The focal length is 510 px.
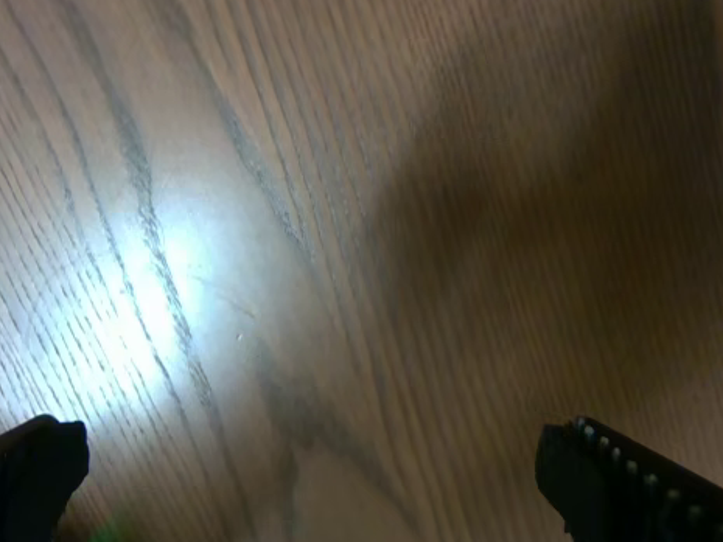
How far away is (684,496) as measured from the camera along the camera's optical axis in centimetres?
7.1

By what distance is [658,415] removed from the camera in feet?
0.82

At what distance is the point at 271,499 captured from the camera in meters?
0.26

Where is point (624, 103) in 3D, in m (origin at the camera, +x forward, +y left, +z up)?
(0.221, -0.109, 0.070)

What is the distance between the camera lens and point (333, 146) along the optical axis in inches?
8.68

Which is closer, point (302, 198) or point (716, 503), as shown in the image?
point (716, 503)

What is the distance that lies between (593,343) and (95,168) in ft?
0.79

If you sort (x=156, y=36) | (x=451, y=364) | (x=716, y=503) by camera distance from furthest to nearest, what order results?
(x=451, y=364) → (x=156, y=36) → (x=716, y=503)

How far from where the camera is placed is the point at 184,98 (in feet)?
0.70

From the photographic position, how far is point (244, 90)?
0.704ft

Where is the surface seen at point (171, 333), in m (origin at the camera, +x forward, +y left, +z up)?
(0.236, 0.092, -0.030)

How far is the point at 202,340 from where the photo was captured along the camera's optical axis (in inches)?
9.34

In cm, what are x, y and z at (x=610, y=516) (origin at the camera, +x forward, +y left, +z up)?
(8.6, -4.1, -4.0)

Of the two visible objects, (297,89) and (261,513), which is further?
(261,513)

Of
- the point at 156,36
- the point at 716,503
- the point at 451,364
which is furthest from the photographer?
the point at 451,364

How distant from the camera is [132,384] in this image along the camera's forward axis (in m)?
0.24

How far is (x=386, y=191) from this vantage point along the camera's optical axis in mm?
225

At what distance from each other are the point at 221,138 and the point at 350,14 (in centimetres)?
7.5

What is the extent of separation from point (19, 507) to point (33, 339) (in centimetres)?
19.0

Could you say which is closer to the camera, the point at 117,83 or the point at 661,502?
the point at 661,502

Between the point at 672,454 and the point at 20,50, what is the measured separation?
354 mm

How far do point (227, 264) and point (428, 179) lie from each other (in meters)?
0.10

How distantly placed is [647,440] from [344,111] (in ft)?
0.69
